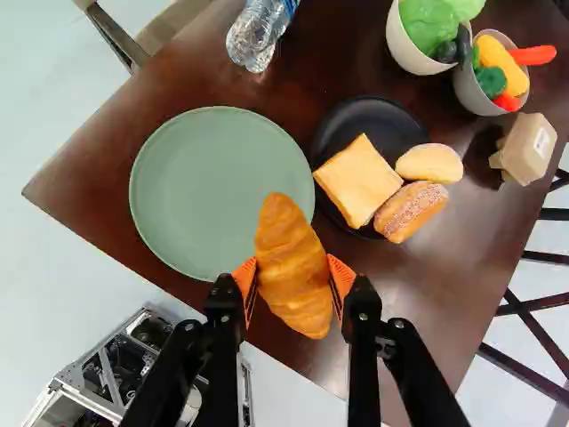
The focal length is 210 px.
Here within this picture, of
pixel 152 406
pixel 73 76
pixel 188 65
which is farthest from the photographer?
pixel 73 76

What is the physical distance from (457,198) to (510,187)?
0.525ft

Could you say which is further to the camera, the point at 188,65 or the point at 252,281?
the point at 188,65

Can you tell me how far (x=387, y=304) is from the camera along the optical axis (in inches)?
15.08

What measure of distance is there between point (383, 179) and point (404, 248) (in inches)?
5.63

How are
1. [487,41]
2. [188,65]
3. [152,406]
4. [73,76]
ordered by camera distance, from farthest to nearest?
[73,76]
[487,41]
[188,65]
[152,406]

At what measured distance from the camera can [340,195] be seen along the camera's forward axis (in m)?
0.326

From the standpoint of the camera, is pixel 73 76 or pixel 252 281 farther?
pixel 73 76

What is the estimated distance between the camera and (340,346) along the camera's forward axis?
358 millimetres

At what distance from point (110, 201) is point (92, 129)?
10.0 centimetres

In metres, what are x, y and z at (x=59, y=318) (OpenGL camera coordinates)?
(-0.929, -0.382, -0.816)

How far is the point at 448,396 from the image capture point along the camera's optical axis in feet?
0.276

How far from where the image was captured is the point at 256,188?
0.327 meters

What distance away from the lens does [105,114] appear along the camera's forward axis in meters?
0.284

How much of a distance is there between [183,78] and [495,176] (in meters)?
0.631

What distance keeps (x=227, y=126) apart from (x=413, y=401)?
1.137 feet

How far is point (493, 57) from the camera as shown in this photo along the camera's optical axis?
374 mm

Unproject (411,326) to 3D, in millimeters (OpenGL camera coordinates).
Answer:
(65, -57, -115)

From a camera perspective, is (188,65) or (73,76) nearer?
(188,65)

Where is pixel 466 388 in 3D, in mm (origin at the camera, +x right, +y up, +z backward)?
(1102, -1050, -1310)

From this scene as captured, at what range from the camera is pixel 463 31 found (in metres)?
0.337

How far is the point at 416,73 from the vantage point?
0.387 m

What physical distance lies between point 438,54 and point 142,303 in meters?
1.194
